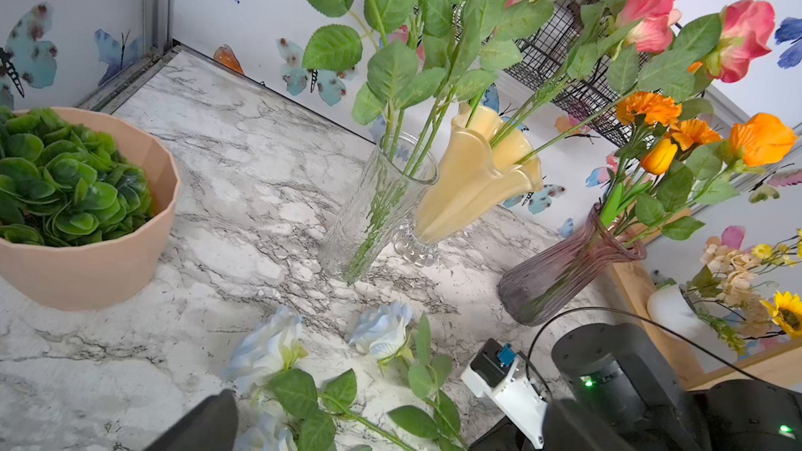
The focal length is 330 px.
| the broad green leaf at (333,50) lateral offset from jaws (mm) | left by 45 |
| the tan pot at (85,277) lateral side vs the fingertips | left |
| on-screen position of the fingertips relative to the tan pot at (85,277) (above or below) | below |
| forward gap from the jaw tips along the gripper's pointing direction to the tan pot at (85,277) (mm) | 150 |
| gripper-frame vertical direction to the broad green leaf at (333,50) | up |
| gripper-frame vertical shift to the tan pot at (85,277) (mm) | down by 62 |
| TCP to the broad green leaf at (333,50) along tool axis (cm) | 24 |
